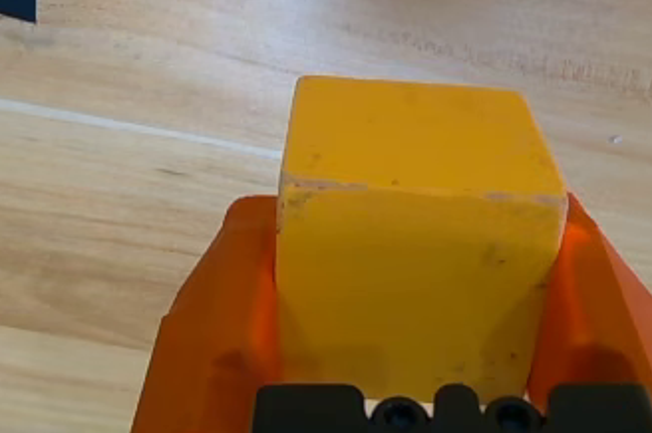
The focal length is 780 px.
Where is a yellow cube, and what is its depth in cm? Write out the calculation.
Pixel: (422, 193)
Opposite edges: (278, 232), (556, 251)
Size in pixels = √((556 - 278)² + (251 - 232)²) = 279 px
Real size ≈ 4.1 cm
Depth = focal length × real size / size in pixels = 780 × 4.1 / 279 = 11.5 cm
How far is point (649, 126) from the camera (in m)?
0.25
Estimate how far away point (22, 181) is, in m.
0.26
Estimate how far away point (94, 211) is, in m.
0.27
